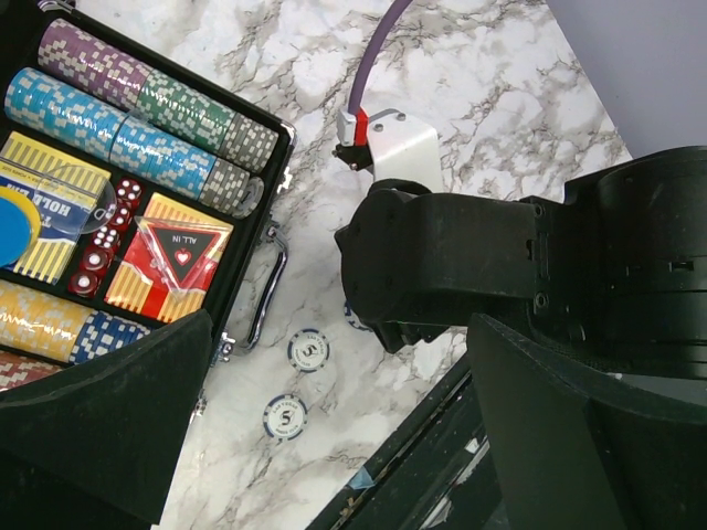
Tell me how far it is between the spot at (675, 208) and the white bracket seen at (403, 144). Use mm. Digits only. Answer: 156
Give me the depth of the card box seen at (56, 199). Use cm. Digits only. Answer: 30.5
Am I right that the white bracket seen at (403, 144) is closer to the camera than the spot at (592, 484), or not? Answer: No.
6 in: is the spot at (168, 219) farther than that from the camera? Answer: Yes.
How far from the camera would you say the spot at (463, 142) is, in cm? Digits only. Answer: 51.3
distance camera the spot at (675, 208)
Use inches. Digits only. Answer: 5.9
